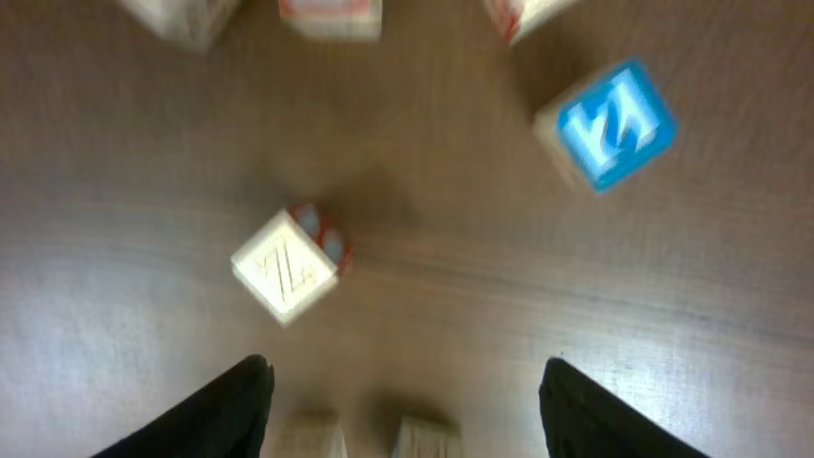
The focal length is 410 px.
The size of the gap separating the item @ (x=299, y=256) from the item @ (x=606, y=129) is 8.8 cm.
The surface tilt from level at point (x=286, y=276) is 2°.
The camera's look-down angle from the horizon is 76°.
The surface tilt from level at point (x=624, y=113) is 1°.
